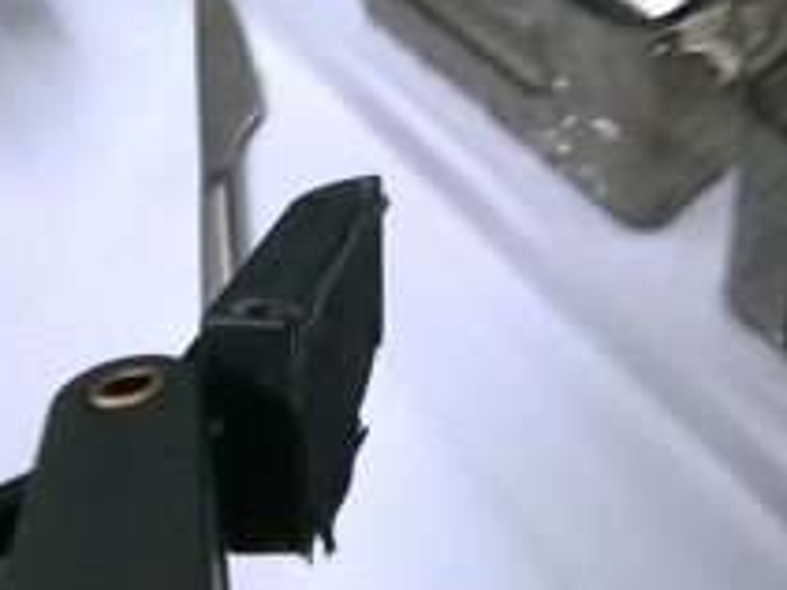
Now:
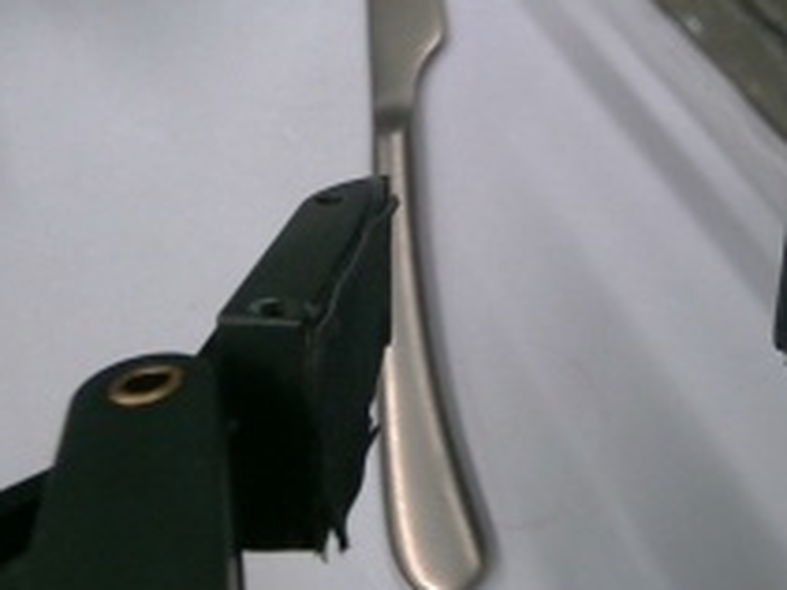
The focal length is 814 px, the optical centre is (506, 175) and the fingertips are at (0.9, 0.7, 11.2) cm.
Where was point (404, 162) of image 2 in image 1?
[226, 208]
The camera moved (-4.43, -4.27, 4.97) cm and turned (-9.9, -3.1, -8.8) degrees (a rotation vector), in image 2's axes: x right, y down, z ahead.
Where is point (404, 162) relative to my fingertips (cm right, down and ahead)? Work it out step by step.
In image 1: (226, 208)
Lens distortion: small
Corrected for the turn = (226, 208) rotated by (9.9, 3.1, 8.8) degrees = (280, 28)
Shift in y = 28 - 162 = -134 px
Pixels from centre = 28 - 175 = -147 px
Depth = (focal length * move down - pixels from centre * move ahead) / shift = (814 * (-4.27) - (-147) * 4.97) / (-134) = (-3475.78 - (-730.59)) / (-134) = -2745.19 / (-134) = 20.5 cm
Right of the camera = (x - centre x) * depth / focal length = (404 - 506) * 20.5 / 814 = -2.6 cm
Down from the camera = (y - centre y) * depth / focal length = (162 - 175) * 20.5 / 814 = -0.3 cm
Offset = (right, down, depth) - fingertips = (-2.6, -0.3, 20.5) - (0.9, 0.7, 11.2) = (-3.5, -1.0, 9.3) cm
Between the fingers? no
